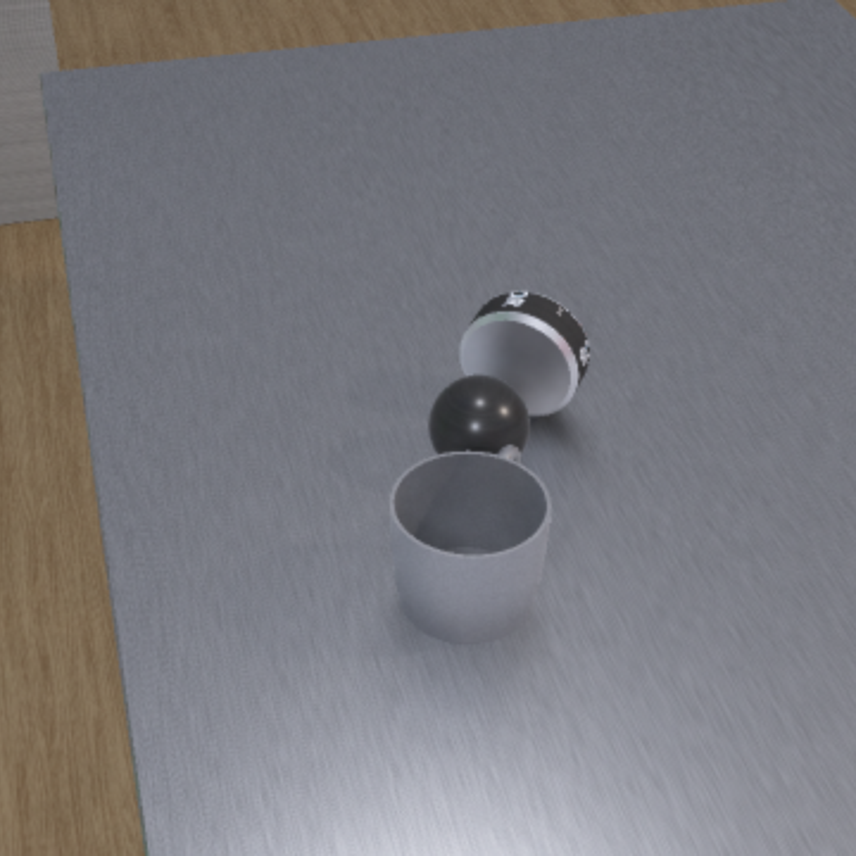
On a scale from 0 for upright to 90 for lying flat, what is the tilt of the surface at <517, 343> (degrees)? 0 degrees
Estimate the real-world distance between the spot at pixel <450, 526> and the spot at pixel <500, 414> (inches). 3 inches
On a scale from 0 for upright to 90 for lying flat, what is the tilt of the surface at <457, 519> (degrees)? 6 degrees
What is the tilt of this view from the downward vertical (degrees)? 51 degrees
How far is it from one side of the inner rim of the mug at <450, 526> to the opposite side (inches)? 3 inches
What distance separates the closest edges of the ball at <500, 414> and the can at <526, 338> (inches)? 1 inch
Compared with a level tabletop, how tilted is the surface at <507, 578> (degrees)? 87 degrees
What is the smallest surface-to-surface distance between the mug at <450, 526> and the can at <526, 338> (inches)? 4 inches
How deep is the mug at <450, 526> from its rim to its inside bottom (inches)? 3 inches
